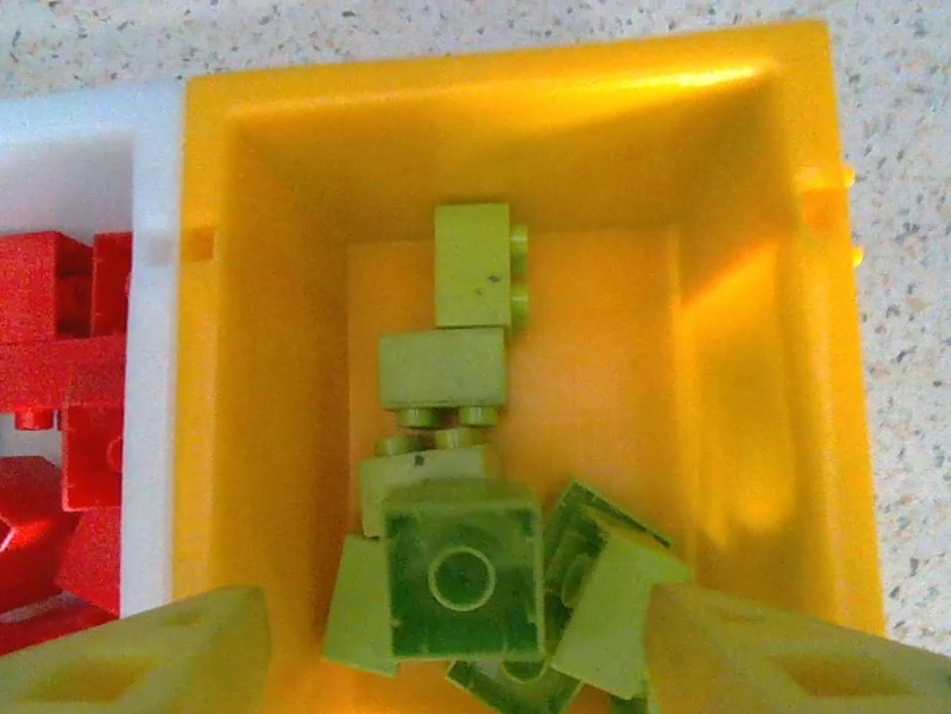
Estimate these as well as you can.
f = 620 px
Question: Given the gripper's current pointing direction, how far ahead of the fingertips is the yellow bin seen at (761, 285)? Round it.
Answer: 4 centimeters

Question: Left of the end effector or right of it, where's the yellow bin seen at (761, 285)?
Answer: Right

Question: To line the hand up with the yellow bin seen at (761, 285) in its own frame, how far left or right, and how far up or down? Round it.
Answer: Right by 6 centimeters / up by 4 centimeters

